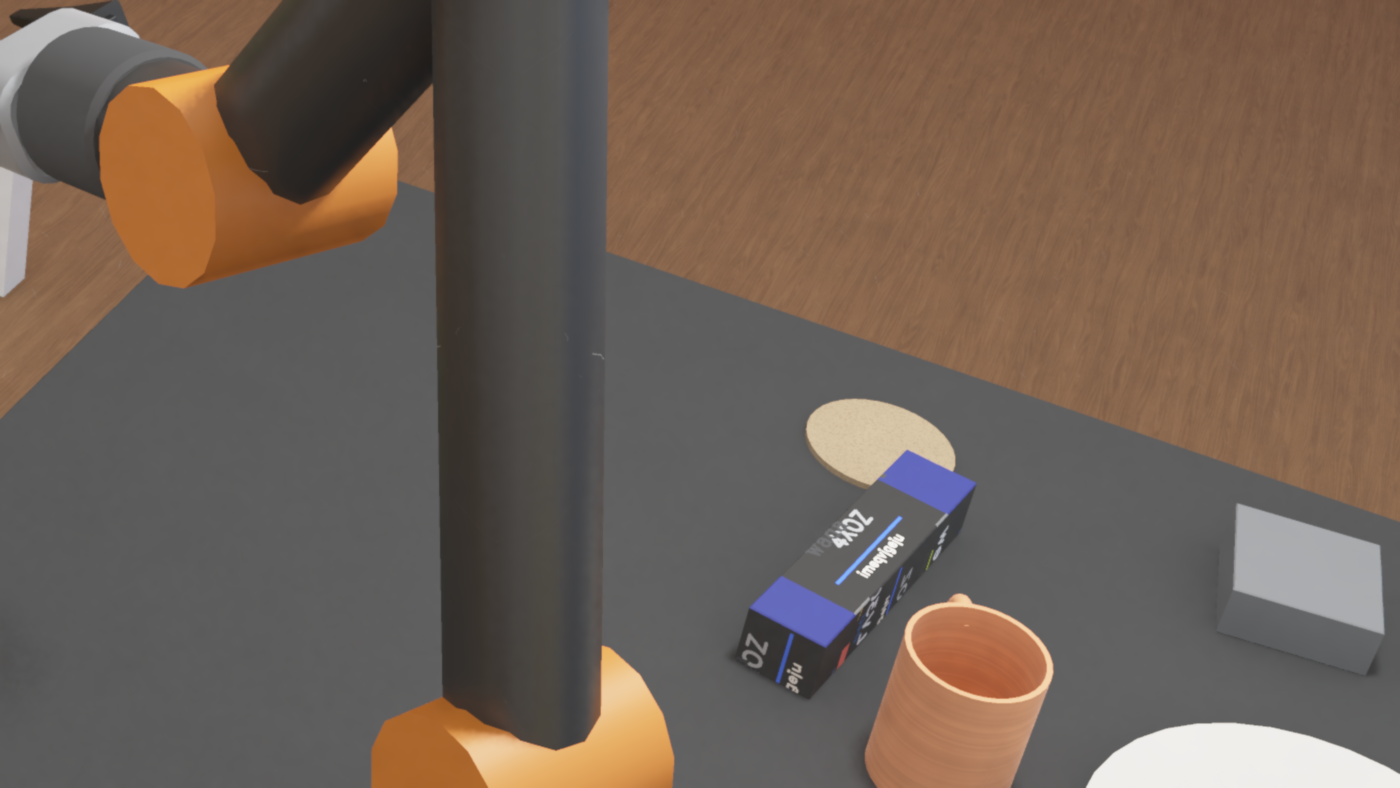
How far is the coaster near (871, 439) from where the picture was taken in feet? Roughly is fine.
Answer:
Roughly 5 feet
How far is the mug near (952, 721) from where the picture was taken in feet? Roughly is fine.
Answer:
Roughly 4 feet
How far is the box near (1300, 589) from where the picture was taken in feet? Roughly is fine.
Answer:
Roughly 5 feet
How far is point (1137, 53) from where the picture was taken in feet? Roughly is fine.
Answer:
Roughly 14 feet
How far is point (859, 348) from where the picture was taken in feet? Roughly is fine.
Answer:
Roughly 6 feet
